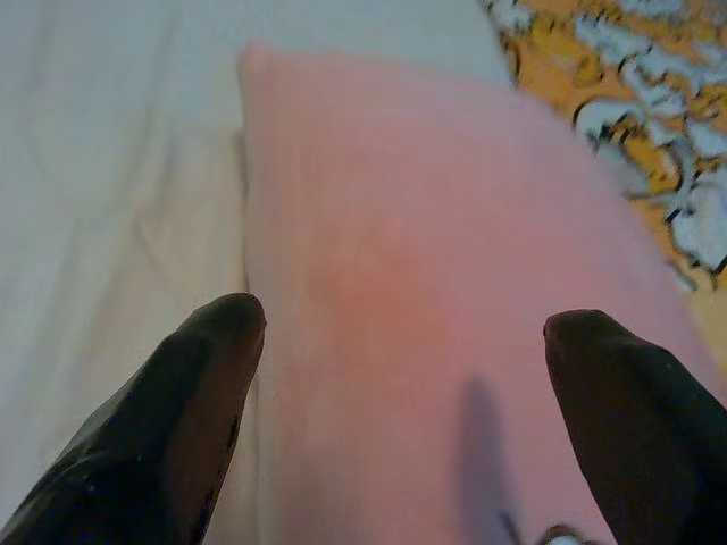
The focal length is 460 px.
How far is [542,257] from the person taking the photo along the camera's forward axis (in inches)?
7.41

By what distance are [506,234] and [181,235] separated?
0.21 metres

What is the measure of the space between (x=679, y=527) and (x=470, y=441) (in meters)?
0.08

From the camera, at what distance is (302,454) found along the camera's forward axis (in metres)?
0.16

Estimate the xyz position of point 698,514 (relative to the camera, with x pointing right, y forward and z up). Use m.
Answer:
(0.043, 0.060, -0.031)

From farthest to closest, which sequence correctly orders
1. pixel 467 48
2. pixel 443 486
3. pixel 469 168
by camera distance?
pixel 467 48
pixel 469 168
pixel 443 486

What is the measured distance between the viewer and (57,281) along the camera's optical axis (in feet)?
0.85

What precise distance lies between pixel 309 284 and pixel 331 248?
0.056 ft

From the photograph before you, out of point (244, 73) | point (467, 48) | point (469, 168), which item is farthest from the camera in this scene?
point (467, 48)

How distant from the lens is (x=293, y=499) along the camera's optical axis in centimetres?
15.8

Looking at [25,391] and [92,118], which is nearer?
[25,391]

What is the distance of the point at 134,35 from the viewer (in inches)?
15.05

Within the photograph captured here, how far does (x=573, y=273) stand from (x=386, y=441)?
0.10 m

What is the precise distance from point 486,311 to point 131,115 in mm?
305

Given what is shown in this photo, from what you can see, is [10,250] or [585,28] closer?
[10,250]

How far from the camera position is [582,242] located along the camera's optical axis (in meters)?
0.20

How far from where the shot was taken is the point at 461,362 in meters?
0.15

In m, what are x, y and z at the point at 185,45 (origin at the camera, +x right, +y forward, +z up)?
(-0.157, 0.394, 0.198)

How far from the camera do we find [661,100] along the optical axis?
0.57 m

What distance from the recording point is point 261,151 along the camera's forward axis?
255mm

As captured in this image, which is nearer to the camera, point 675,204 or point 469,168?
point 469,168

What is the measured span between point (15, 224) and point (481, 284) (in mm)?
268

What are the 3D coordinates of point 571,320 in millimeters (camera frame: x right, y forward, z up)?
(42, 96, -9)
